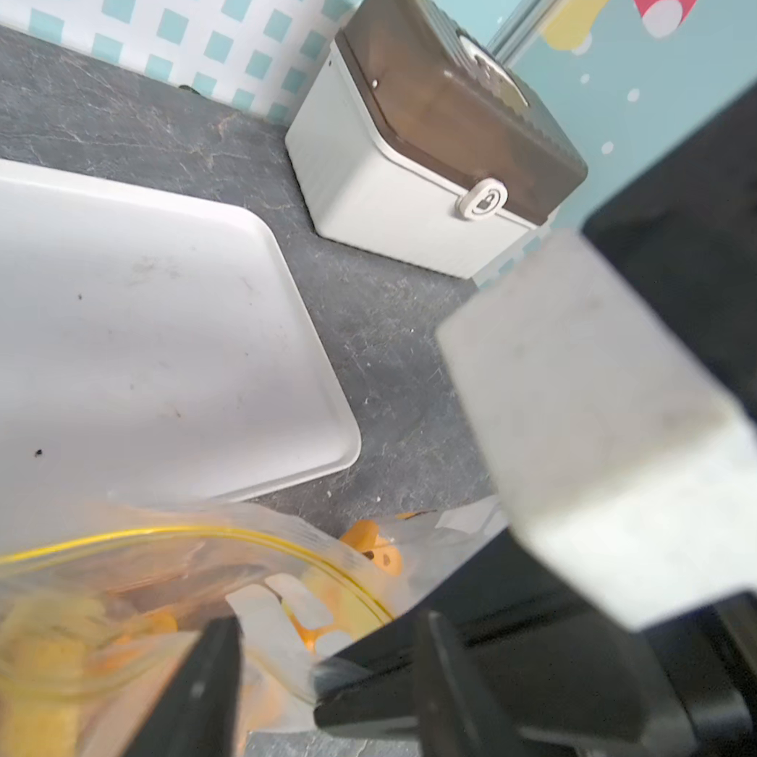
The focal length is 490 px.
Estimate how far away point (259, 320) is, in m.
0.441
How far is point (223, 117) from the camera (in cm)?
59.0
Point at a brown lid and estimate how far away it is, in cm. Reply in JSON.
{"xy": [457, 114], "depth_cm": 47.6}
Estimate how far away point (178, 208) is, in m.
0.448
